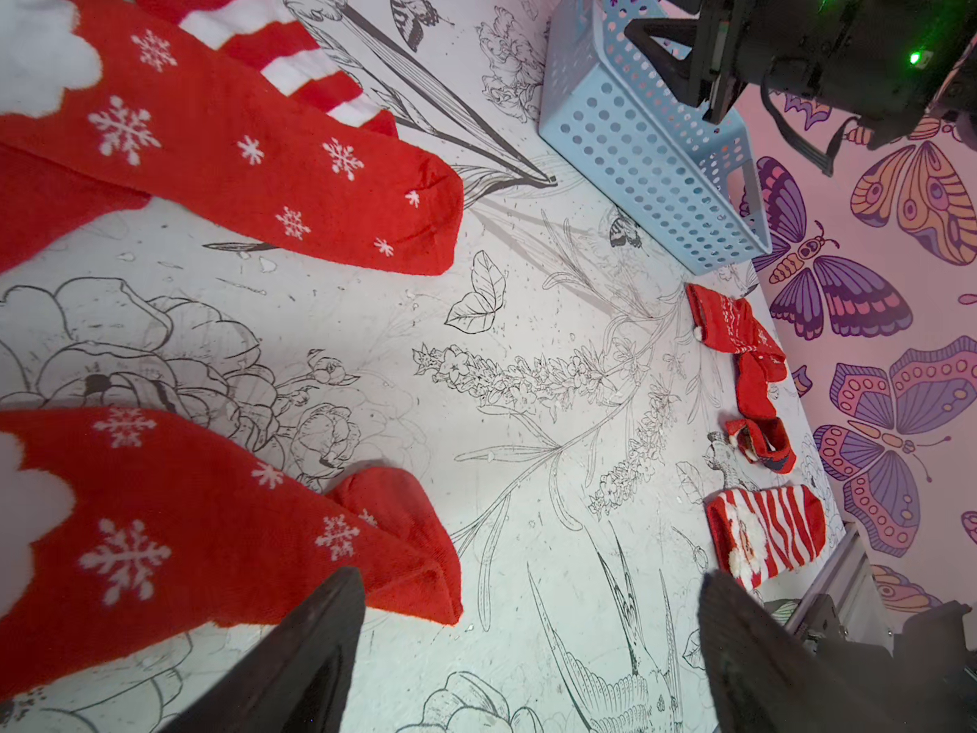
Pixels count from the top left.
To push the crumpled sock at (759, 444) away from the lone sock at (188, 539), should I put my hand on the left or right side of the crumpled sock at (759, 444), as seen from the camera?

left

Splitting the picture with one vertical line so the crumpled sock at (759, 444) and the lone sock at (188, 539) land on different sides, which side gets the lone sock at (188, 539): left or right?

left

